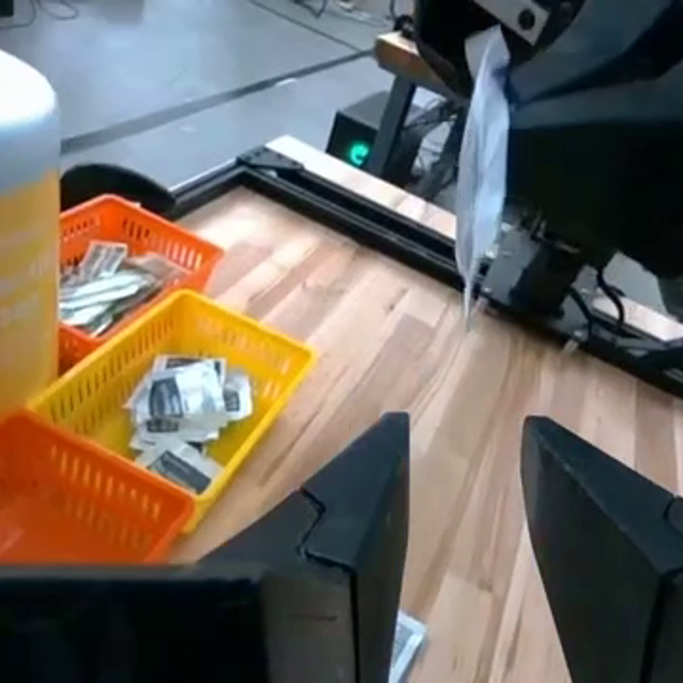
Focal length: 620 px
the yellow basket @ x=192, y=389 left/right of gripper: left
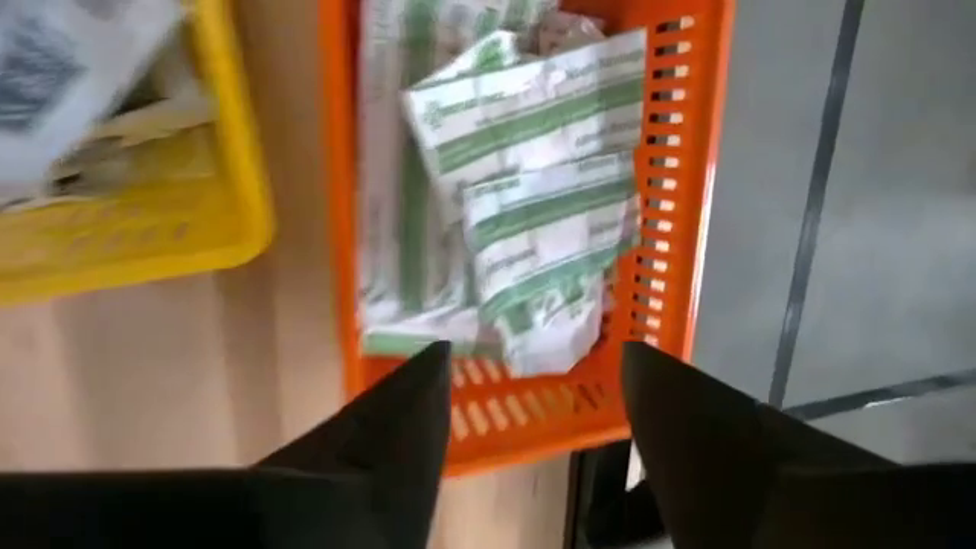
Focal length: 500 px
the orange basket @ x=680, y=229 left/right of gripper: right
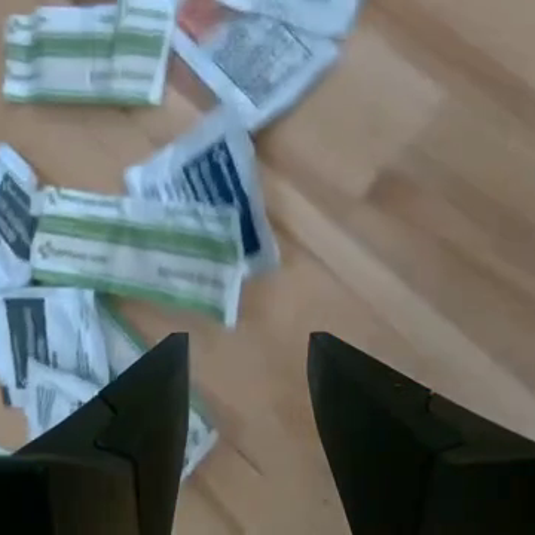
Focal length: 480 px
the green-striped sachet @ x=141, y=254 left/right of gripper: left
